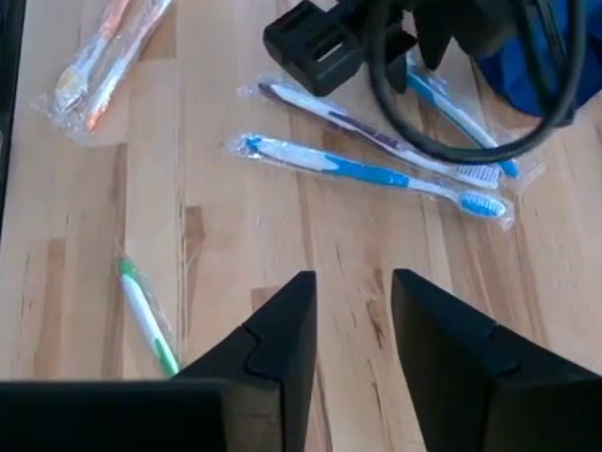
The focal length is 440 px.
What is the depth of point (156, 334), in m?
0.280
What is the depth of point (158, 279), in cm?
29.6
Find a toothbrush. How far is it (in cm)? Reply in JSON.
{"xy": [479, 176], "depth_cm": 29.8}
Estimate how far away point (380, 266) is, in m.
0.288
